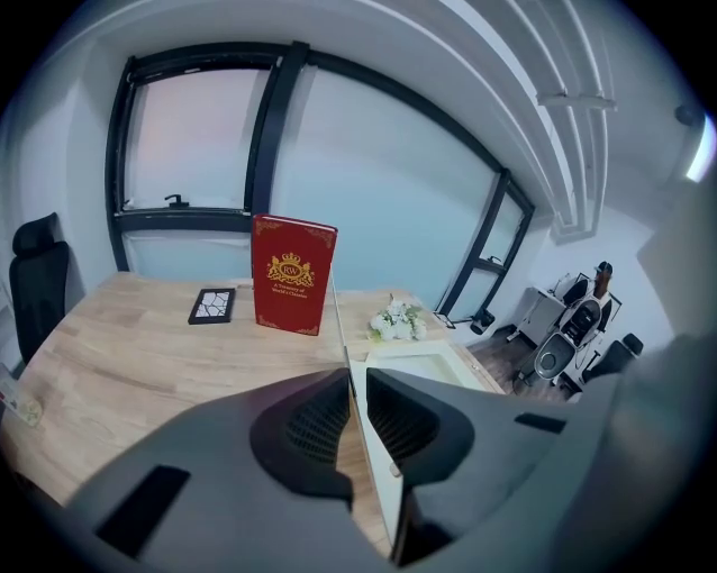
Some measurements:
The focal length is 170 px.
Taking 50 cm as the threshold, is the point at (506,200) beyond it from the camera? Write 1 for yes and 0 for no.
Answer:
1
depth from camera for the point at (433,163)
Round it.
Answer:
about 91 cm
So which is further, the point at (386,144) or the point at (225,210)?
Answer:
the point at (386,144)
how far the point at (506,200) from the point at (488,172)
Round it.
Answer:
about 43 cm
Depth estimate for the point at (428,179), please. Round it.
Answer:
about 96 cm
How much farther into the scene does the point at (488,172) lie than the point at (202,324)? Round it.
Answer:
about 72 cm
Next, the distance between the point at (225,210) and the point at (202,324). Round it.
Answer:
about 60 cm
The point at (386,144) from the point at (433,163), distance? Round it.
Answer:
about 36 cm
